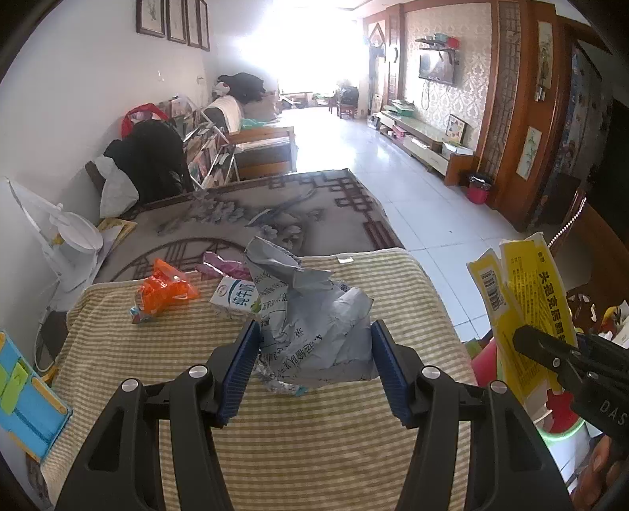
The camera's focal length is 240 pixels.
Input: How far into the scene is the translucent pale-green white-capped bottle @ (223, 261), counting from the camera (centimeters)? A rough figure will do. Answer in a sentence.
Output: I can't see the translucent pale-green white-capped bottle here.
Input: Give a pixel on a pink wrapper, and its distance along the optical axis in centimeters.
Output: (223, 268), 38cm
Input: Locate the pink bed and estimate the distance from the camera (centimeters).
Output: I can't find the pink bed in this picture.
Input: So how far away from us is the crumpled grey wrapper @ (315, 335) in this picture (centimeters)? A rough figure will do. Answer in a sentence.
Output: The crumpled grey wrapper @ (315, 335) appears at a camera distance of 9cm.
